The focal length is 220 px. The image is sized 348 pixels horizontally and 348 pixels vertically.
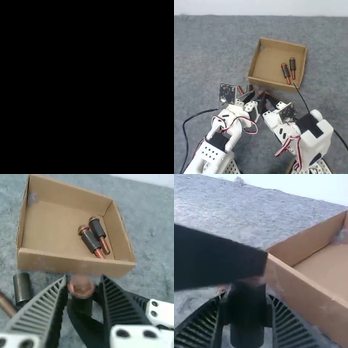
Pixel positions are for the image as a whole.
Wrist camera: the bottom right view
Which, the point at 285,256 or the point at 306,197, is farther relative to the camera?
the point at 306,197

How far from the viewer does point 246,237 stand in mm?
322

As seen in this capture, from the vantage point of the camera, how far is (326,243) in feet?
0.968

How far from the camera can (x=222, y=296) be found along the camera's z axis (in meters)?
0.119

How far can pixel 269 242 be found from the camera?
0.311 m

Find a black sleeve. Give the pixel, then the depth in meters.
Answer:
(246, 321), 0.116 meters

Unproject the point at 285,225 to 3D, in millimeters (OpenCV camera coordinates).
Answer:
(40, -57, 354)

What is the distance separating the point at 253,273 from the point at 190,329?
1.50 inches

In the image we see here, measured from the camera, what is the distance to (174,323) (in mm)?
190

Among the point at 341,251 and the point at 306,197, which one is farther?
the point at 306,197

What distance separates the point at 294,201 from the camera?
0.438 meters

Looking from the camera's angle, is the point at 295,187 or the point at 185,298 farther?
the point at 295,187

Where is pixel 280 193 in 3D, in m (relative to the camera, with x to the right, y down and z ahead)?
(0.042, -0.147, 0.474)

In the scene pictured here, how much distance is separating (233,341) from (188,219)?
0.297m

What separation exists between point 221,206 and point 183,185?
0.174m

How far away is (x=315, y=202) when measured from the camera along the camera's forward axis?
0.433m

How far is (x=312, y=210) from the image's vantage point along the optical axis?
0.404 m
